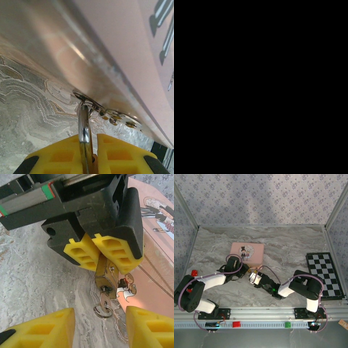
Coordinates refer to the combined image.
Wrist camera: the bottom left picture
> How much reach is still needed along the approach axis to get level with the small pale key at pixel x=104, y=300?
10 millimetres.
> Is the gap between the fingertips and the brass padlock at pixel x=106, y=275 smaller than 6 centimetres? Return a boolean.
True
